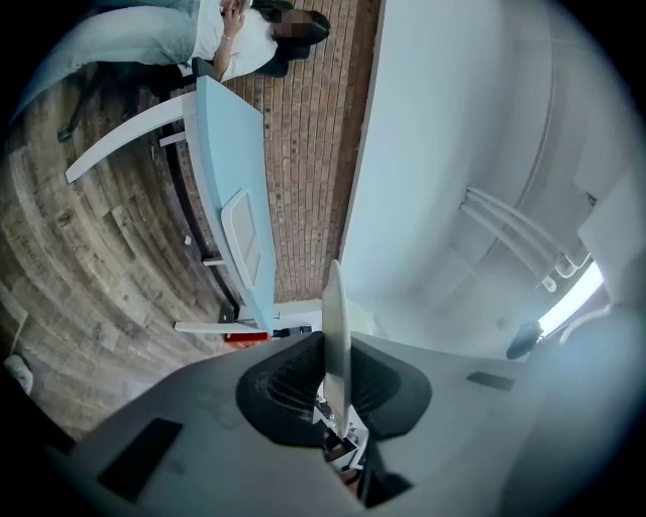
Is pixel x=290, y=164 at a shallower depth than the spot at x=334, y=343? Return a boolean.
false
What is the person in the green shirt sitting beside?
The shirt is white; a table
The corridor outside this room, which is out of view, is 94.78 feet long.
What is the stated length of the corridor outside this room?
94.78 feet
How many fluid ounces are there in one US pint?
There are 16 US fluid ounces in one US pint.
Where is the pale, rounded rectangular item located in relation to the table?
The pale, rounded rectangular item is on top of the light blue table.
distance from camera to pixel x=432, y=286?
228 centimeters
Given 100 centimeters, is pixel x=404, y=281 nearer the camera than that? Return a boolean.
false
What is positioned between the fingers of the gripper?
A thin, flat, whitish object
What distance separates the spot at x=334, y=343 from pixel x=410, y=170?
141 centimeters
